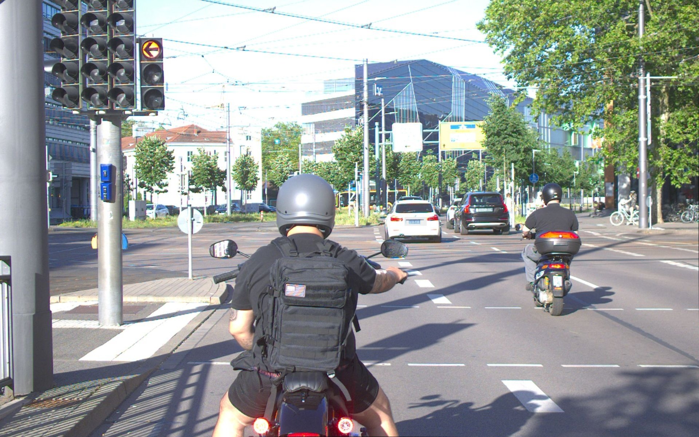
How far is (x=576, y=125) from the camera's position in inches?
2753

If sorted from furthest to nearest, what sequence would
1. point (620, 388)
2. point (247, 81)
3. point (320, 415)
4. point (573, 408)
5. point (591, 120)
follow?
1. point (591, 120)
2. point (247, 81)
3. point (620, 388)
4. point (573, 408)
5. point (320, 415)

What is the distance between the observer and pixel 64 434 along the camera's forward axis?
7.35 meters

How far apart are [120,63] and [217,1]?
11761mm

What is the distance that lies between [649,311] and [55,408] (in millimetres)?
10643

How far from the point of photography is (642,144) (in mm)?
64883

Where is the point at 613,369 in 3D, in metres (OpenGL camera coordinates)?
(2.37, -1.37, -11.08)

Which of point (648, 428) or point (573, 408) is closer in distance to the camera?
point (648, 428)

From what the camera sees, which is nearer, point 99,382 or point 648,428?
point 648,428

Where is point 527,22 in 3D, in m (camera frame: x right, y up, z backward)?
(9.14, 9.65, -63.32)

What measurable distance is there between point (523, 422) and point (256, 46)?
2505cm

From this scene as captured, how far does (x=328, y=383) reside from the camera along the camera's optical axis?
5111 mm

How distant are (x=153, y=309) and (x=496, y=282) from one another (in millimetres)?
7407

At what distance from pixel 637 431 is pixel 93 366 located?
16.1 feet

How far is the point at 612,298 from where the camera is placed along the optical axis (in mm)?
18854

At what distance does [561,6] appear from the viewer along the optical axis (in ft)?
202

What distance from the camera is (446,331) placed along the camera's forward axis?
14080 millimetres

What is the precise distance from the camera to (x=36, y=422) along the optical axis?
7.76 meters

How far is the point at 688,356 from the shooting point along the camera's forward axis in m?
12.1

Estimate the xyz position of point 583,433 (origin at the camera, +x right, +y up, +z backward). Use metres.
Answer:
(1.55, -1.44, -8.20)

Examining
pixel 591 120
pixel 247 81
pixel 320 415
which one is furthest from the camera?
pixel 591 120

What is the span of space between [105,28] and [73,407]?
6.46 meters

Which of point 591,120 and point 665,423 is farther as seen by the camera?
point 591,120
